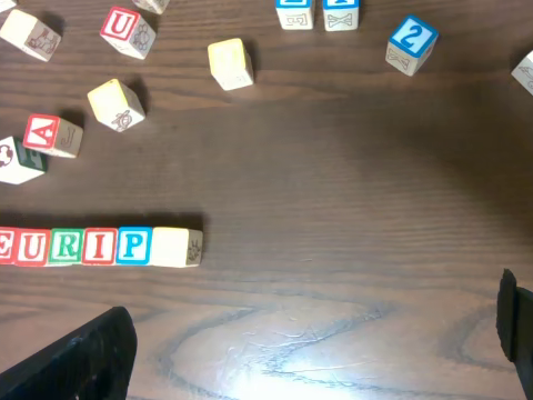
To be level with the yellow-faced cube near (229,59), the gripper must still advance 0.252 m.
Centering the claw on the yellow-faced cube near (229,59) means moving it 0.069 m to the left and 0.052 m up.
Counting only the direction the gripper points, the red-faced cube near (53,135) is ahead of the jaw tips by 0.232 m.
